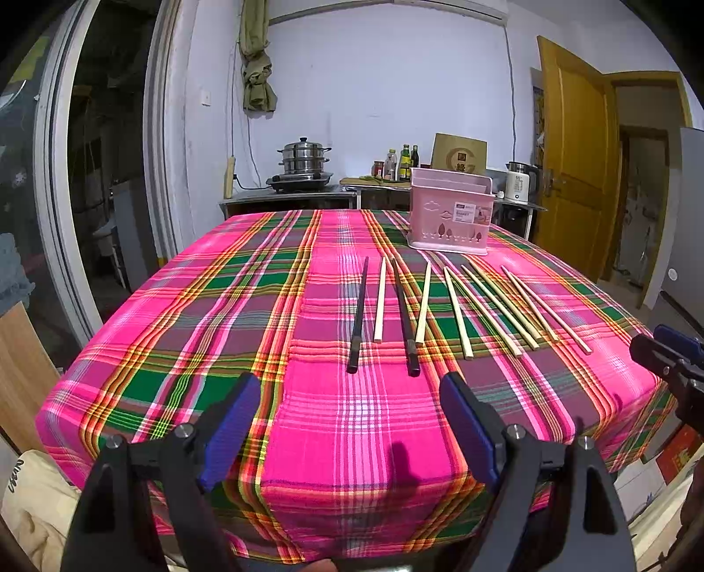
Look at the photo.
Looking at the spot at pixel (461, 281) and the spot at pixel (299, 85), the camera sits closer to the spot at pixel (461, 281).
The distance between the lens and the spot at pixel (411, 294) is 30.2 centimetres.
distance from the spot at pixel (411, 294) to the spot at pixel (299, 85) is roughly 181.4 centimetres
